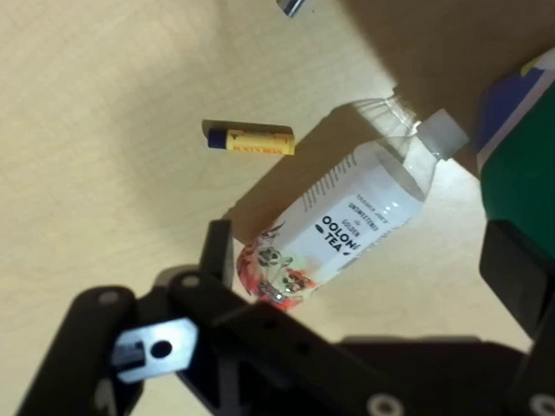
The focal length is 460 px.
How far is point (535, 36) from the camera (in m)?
0.324
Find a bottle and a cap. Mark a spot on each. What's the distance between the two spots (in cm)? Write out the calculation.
Bottle: pixel (361, 202), depth: about 32.6 cm
Cap: pixel (439, 133), depth: about 33.6 cm
Gap in the image plane: about 7.7 cm
Depth gap = 33.6 - 32.6 = 1.0 cm
Distance = sqrt(gap in the image plane^2 + depth gap^2) = sqrt(7.7^2 + 1.0^2) = 7.8 cm
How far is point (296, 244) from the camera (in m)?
0.354
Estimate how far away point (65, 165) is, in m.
0.394
